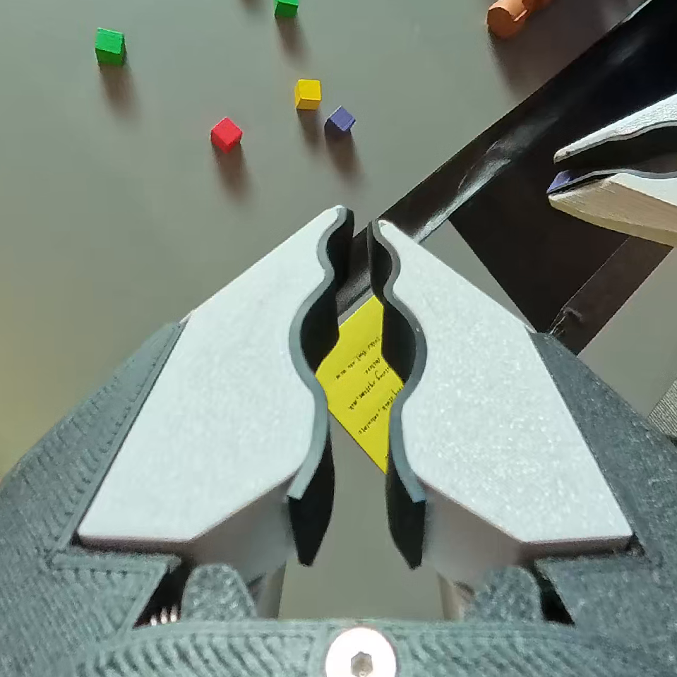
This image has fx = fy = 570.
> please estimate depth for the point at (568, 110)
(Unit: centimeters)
31.5 centimeters.
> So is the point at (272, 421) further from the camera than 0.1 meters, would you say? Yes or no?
No.
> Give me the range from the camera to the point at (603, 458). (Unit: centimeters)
7.4 centimeters.
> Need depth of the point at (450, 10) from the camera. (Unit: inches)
11.7 inches.
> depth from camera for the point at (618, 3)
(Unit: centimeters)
33.2 centimeters.
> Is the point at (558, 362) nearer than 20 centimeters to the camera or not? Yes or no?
Yes.
